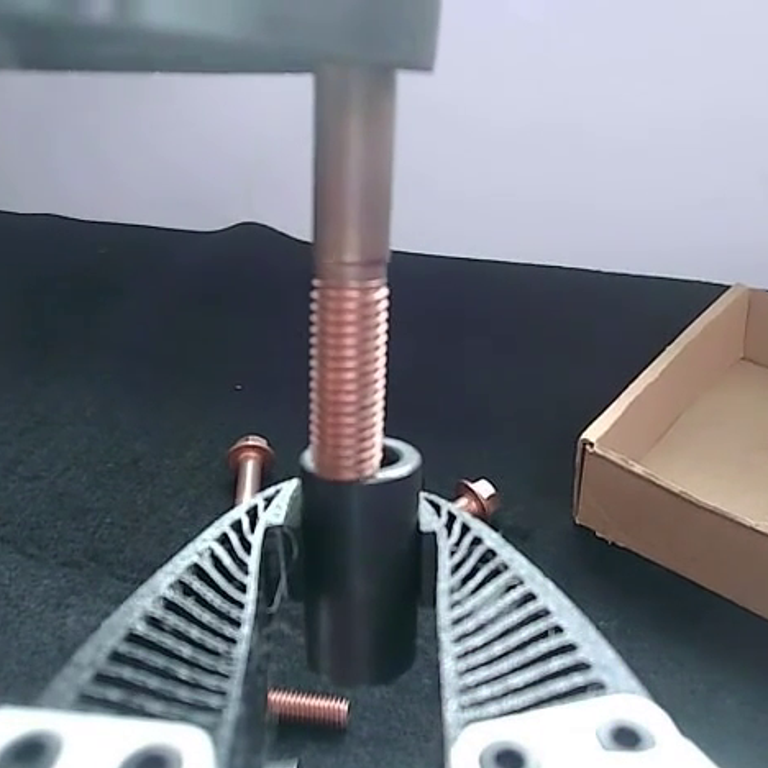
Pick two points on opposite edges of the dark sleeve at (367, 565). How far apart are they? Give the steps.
Actual size ~ 1.9 cm
Edges: (299, 565), (419, 565)
Size in pixels = 419 - 299 = 120 px
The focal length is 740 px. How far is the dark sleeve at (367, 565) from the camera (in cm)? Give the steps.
Distance from the camera = focal length * actual size / size in pixels = 740 * 1.9 / 120 = 11.7 cm
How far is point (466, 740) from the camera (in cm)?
7.6
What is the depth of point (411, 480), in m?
0.117
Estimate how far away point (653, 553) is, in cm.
26.4
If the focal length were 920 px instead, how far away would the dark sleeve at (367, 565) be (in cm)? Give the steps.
Distance from the camera = focal length * actual size / size in pixels = 920 * 1.9 / 120 = 14.6 cm
